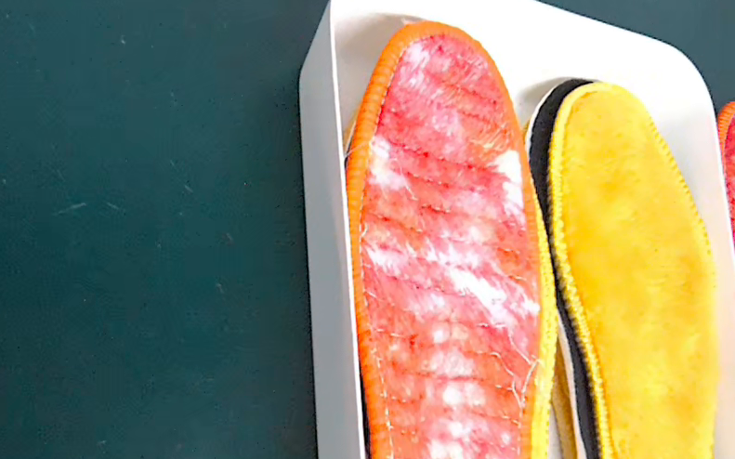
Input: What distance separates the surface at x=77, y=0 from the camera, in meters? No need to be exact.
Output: approximately 0.20m
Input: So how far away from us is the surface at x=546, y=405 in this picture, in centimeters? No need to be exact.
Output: approximately 20cm
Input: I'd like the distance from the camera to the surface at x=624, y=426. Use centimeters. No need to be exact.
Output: approximately 22cm
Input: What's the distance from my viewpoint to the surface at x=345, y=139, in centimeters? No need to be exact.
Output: approximately 22cm
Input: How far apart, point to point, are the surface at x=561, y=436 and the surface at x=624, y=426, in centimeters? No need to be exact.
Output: approximately 2cm
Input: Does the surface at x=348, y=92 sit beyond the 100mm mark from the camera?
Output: yes
